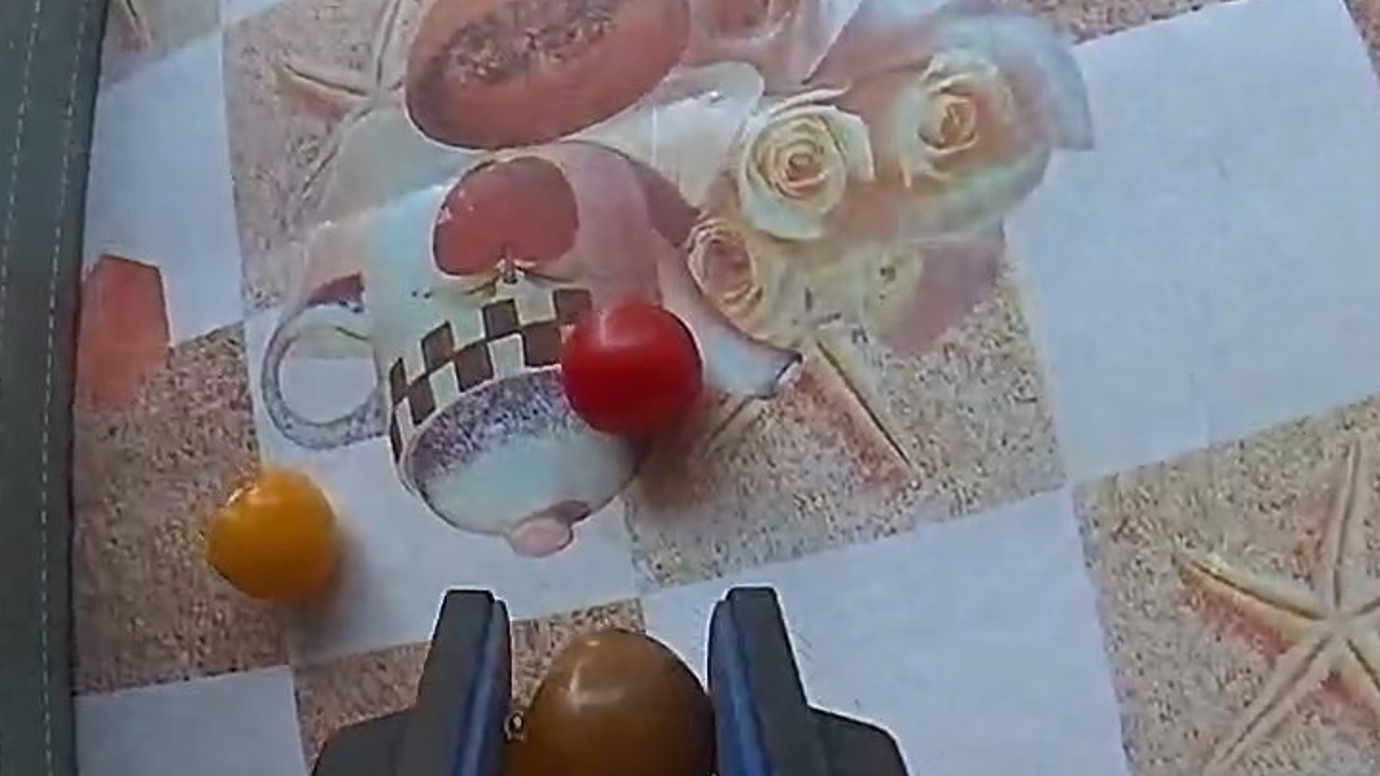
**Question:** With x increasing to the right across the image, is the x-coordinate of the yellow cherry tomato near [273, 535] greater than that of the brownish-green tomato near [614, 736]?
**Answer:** no

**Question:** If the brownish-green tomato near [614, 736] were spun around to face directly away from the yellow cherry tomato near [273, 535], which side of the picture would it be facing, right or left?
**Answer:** right

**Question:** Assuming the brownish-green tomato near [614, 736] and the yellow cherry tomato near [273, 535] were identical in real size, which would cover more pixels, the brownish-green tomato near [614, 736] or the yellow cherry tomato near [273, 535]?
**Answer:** the brownish-green tomato

